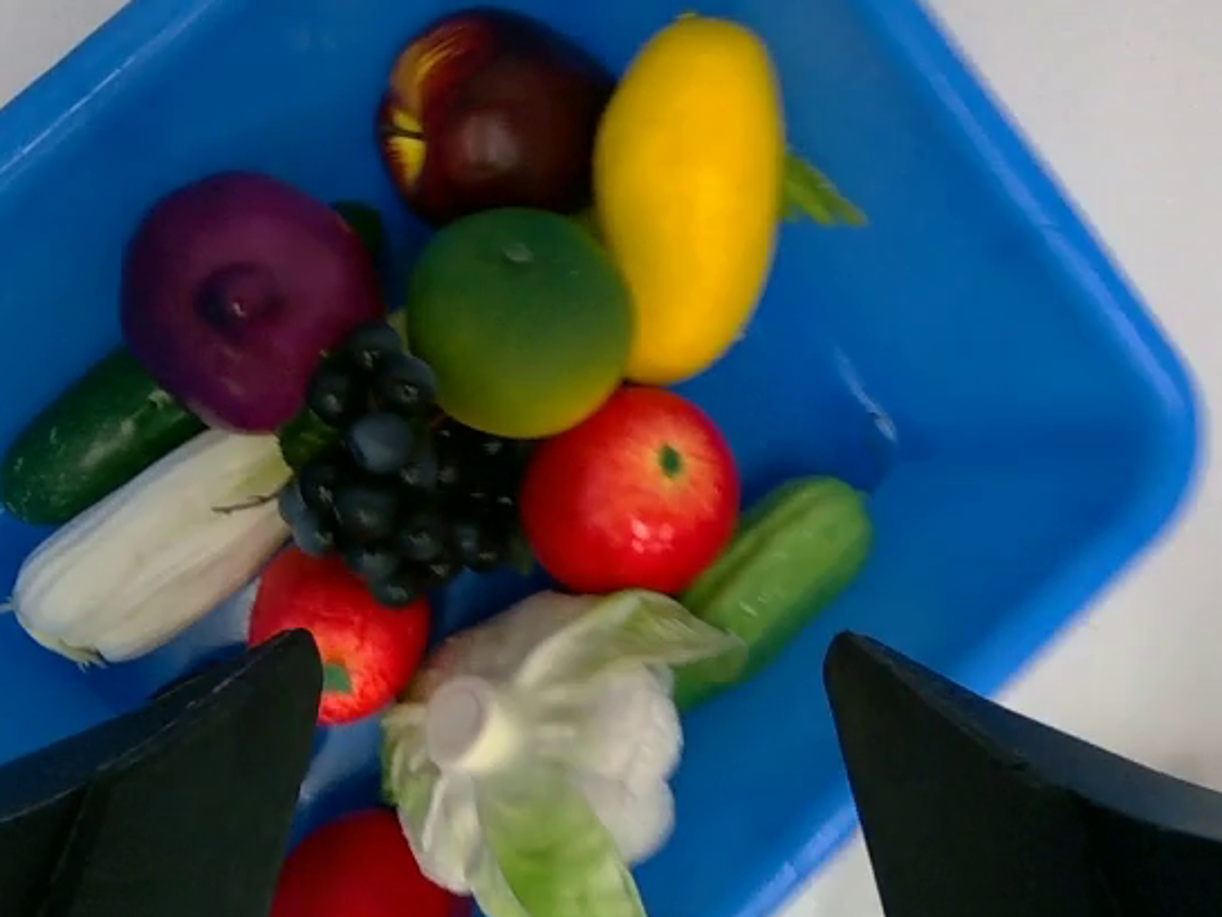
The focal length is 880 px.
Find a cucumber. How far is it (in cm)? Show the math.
Location: (110, 424)
Endpoints: (54, 402), (118, 485)
Span in pixels = sqrt((118 - 54)^2 + (485 - 402)^2) = 105 px
True span: about 3.7 cm
Distance = focal length * true span / span in pixels = 880 * 3.7 / 105 = 31.0 cm
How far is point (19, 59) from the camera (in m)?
0.327
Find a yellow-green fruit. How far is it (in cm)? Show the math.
Location: (521, 303)
Endpoints: (520, 209), (520, 436)
Span in pixels = 436 - 209 = 227 px
True span: about 7.1 cm
Distance = focal length * true span / span in pixels = 880 * 7.1 / 227 = 27.5 cm
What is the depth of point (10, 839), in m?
0.070
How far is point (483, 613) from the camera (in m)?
0.357
